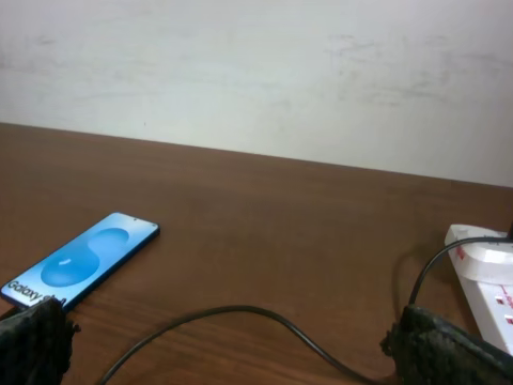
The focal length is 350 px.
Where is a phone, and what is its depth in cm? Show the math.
Location: (70, 273)
Edge pixels: (21, 307), (149, 222)
Size in the image = sqrt((149 - 21)^2 + (307 - 222)^2) = 154 px
Real size ≈ 15.5 cm
Depth = focal length * real size / size in the image = 350 * 15.5 / 154 = 35.2 cm
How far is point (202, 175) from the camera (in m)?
0.56
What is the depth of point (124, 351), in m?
0.28
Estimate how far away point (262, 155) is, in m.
0.64
